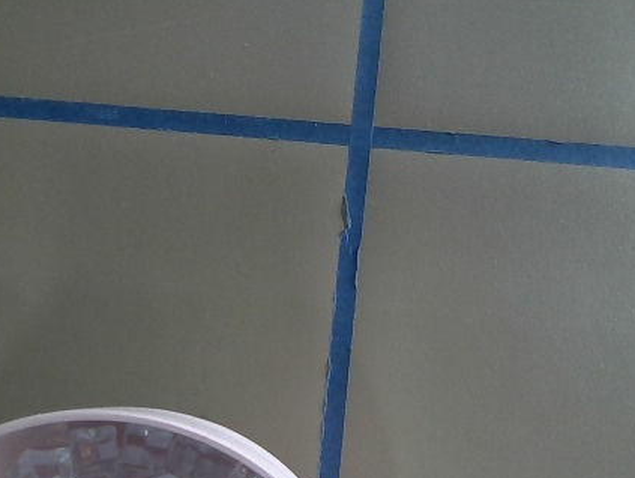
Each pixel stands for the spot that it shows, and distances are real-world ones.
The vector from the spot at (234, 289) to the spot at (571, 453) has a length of 17.7 centimeters.
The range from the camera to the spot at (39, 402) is 34.1 centimeters.
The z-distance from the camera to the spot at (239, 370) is 33.3 centimeters.
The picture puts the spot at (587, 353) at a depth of 32.0 centimeters.
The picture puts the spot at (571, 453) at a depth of 32.0 centimeters.
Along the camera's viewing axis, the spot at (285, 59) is 33.2 centimeters out.
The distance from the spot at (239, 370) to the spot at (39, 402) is 10.0 centimeters.
